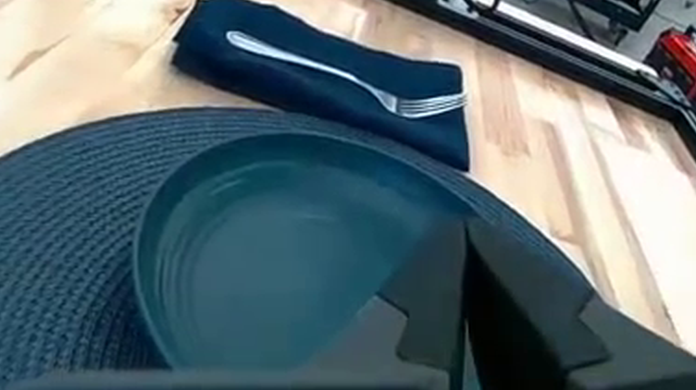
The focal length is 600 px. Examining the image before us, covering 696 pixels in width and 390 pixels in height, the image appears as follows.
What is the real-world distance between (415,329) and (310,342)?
22.0 cm

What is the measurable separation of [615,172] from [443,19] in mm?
256

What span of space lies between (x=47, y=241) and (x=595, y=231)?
1.175 ft

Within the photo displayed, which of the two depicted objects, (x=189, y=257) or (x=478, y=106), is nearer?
(x=189, y=257)

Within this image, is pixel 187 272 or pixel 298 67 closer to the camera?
pixel 187 272

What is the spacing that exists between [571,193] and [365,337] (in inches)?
17.65

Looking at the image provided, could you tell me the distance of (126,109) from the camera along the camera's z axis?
366mm

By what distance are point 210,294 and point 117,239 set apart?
2.12 inches

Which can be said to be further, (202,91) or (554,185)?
(554,185)

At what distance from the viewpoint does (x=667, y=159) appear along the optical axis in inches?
23.83

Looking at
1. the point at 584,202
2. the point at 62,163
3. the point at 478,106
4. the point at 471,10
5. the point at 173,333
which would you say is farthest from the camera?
the point at 471,10

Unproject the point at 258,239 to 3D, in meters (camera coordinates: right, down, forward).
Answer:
(-0.045, 0.022, 0.313)

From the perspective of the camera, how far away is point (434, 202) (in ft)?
1.19

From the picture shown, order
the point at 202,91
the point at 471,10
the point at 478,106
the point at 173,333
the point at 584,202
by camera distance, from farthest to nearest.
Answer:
the point at 471,10, the point at 478,106, the point at 584,202, the point at 202,91, the point at 173,333

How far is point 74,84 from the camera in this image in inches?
14.45

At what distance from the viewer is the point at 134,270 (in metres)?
0.24

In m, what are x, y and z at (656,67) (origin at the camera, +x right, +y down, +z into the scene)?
(1.474, -0.608, 2.722)

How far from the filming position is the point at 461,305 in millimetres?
75

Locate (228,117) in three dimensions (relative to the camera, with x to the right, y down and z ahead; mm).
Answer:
(-75, -50, 392)

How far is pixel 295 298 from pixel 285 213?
5.7 centimetres

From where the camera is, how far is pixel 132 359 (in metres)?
0.25

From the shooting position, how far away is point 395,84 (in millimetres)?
478

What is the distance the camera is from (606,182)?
0.52 m
